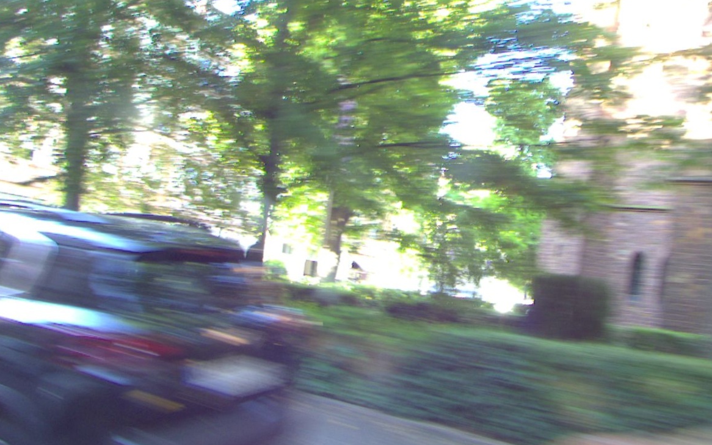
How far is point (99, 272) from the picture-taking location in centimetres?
294

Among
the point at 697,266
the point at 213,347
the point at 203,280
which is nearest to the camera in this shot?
the point at 213,347

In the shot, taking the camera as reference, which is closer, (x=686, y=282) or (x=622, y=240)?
(x=686, y=282)

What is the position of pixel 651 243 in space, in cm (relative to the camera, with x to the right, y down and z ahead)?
(1037, 69, 2045)

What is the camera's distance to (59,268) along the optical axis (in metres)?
3.19

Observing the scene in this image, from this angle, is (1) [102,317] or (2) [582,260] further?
(2) [582,260]

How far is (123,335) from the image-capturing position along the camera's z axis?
9.34 ft

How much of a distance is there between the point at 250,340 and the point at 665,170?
519cm

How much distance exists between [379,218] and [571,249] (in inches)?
348

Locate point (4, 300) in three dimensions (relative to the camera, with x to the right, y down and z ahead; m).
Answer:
(-1.74, 0.38, 3.11)

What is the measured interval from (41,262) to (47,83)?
7.73 meters

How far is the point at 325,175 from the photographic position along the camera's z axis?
696 centimetres

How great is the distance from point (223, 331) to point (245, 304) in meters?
0.39

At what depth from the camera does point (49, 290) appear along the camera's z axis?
2967 millimetres

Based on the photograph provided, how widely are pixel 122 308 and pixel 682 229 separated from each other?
52.9 ft

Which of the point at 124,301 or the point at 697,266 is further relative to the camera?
the point at 697,266

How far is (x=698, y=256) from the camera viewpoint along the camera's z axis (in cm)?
1535

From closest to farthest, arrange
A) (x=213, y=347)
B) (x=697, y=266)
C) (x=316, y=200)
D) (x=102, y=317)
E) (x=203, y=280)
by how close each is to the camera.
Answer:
(x=102, y=317), (x=213, y=347), (x=203, y=280), (x=697, y=266), (x=316, y=200)

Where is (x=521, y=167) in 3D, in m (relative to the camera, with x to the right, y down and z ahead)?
(2.41, -0.76, 8.71)

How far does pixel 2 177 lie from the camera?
3063 cm

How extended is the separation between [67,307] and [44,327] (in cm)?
13

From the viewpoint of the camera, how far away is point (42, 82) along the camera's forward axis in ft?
31.9

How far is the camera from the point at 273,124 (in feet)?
22.5
